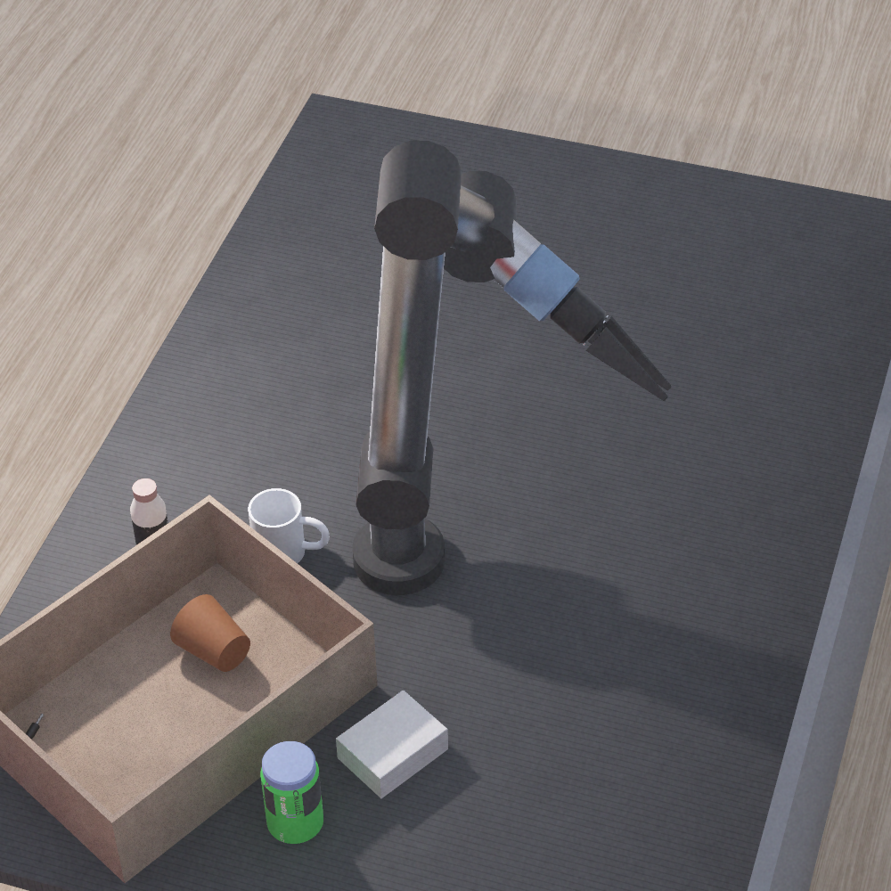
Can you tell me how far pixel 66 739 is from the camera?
2717mm

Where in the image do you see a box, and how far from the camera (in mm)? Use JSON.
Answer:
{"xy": [392, 744], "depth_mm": 2655}

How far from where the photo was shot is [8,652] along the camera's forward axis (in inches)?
105.79

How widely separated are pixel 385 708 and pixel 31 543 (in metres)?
1.262

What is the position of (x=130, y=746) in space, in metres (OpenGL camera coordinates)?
(-0.379, -0.362, -2.708)

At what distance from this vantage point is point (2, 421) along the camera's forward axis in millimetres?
3982

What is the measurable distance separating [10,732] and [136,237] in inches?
74.19

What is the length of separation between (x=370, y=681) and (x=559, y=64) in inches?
88.33

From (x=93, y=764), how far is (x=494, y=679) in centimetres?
49.7

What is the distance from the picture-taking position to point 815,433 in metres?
3.058

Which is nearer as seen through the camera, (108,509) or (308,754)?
(308,754)

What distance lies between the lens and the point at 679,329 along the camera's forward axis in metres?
3.207

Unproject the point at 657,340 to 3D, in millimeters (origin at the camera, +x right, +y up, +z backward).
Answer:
(300, 149, -3191)

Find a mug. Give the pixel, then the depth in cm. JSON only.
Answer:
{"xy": [284, 522], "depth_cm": 293.2}

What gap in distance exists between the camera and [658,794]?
8.690ft

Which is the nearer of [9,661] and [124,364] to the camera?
[9,661]

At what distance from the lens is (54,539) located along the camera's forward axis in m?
2.947

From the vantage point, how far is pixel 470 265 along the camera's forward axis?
8.658ft

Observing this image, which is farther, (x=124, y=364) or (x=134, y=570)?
(x=124, y=364)
